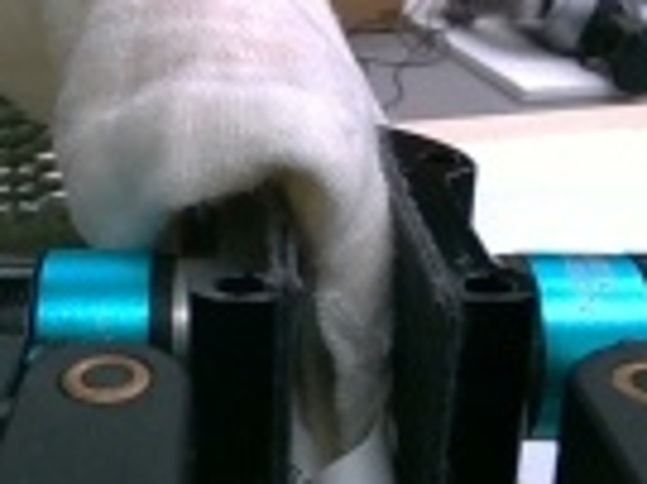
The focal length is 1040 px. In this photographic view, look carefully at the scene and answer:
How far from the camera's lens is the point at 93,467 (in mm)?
62

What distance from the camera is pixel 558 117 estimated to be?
2.316 feet

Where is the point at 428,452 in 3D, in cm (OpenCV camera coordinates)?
(0.8, 1.7, 8.5)

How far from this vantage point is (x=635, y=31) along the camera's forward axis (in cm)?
257.3

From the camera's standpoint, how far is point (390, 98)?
2.44 meters

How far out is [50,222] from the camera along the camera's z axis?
0.47 meters

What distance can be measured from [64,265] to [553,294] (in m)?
0.04

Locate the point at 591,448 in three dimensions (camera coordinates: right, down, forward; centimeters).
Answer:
(1.7, 1.3, 7.1)

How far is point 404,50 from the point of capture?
2.73 meters

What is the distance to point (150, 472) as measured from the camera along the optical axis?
0.06m

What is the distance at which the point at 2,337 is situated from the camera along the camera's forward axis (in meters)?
0.08

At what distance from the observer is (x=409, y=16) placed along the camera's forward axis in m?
2.90

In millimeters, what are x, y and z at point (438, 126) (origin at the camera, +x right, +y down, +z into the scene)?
(71, -75, 674)
